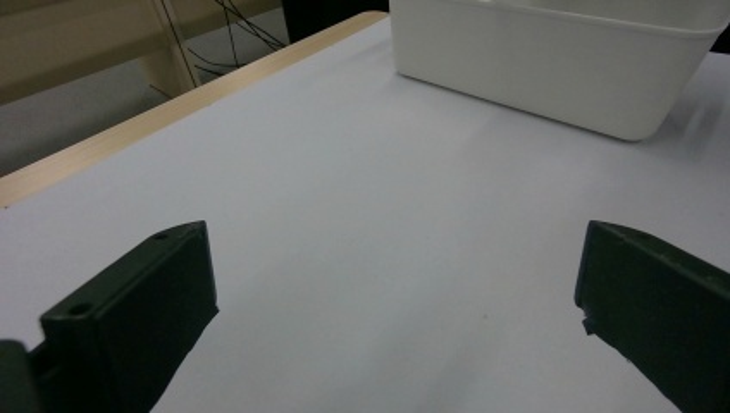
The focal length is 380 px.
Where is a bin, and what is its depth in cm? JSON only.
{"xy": [551, 78], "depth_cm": 32.2}
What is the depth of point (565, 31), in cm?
29.3
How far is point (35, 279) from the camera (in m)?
0.244
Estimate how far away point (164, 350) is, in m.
0.070
